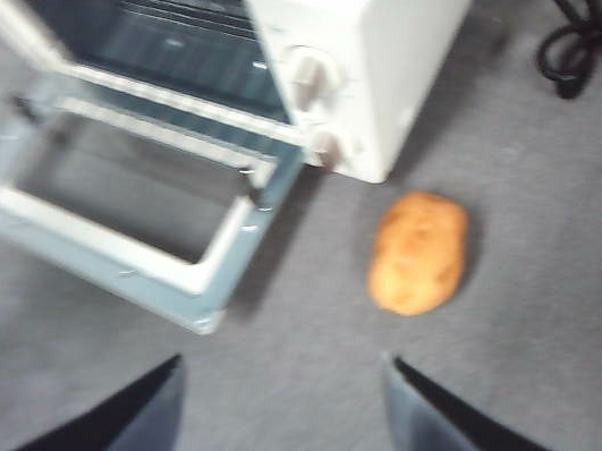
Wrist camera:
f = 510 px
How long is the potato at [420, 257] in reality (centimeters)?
8.5 cm
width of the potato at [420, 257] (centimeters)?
5.9 cm
